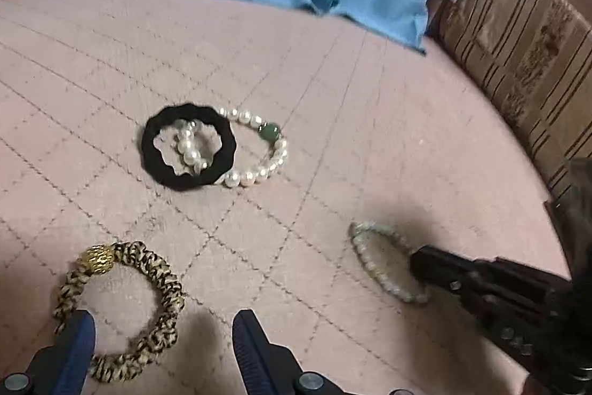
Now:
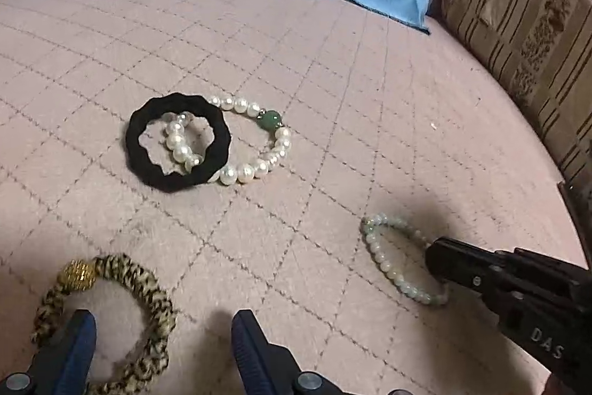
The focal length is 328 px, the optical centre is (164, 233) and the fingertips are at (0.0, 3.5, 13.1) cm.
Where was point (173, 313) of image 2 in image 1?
[182, 295]
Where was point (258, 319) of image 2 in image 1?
[258, 314]
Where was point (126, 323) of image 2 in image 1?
[140, 303]
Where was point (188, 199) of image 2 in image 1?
[196, 198]
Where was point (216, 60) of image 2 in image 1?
[223, 73]
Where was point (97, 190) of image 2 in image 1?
[114, 185]
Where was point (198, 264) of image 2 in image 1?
[204, 255]
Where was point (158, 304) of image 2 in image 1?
[169, 286]
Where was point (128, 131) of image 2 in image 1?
[144, 134]
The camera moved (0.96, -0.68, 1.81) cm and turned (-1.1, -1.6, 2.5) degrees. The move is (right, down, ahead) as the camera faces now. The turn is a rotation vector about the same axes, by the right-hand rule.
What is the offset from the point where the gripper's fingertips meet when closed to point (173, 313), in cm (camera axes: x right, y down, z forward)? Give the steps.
Match in image 1: (182, 295)
Lens distortion: small
Corrected for the turn = (182, 295) rotated by (1.1, 1.6, -2.5) degrees = (194, 288)
Disparity in y = 288 - 313 = -25 px
Pixels from centre = 288 - 233 = 55 px
Depth = (focal length * move down - pixels from centre * move ahead) / disparity = (328 * (-0.68) - 55 * 1.81) / (-25) = (-223.04 - 99.55) / (-25) = -322.59 / (-25) = 12.9 cm
Right of the camera = (x - centre x) * depth / focal length = (173 - 164) * 12.9 / 328 = 0.4 cm
Down from the camera = (y - centre y) * depth / focal length = (313 - 233) * 12.9 / 328 = 3.1 cm
From the fingertips = (right, down, depth) - fingertips = (0.4, 3.1, 12.9) - (0.0, 3.5, 13.1) = (0.4, -0.4, -0.2) cm
Between the fingers? yes
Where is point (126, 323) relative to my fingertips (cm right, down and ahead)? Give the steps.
Match in image 1: (140, 303)
Lens distortion: small
Corrected for the turn = (140, 303) rotated by (1.1, 1.6, -2.5) degrees = (152, 297)
Disparity in x = 152 - 126 = 26 px
Pixels from centre = 152 - 164 = -12 px
Depth = (focal length * move right - pixels from centre * move ahead) / disparity = (328 * 0.96 - (-12) * 1.81) / 26 = (314.88 - (-21.72)) / 26 = 336.6 / 26 = 12.9 cm
Right of the camera: about -1.6 cm
Down from the camera: about 3.7 cm
From the fingertips = (right, down, depth) - fingertips = (-1.6, 3.7, 12.9) - (0.0, 3.5, 13.1) = (-1.6, 0.2, -0.2) cm
Between the fingers? yes
